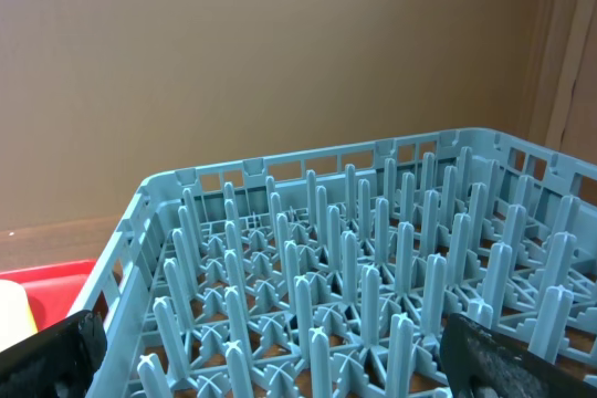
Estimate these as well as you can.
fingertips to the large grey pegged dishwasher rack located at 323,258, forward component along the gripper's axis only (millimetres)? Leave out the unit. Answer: 291
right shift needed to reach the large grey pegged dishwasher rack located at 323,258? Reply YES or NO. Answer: YES.
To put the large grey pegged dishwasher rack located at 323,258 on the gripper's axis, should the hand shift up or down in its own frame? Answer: down
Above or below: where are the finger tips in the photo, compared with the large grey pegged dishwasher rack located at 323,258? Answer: Below.
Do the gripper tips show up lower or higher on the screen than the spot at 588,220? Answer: Lower.
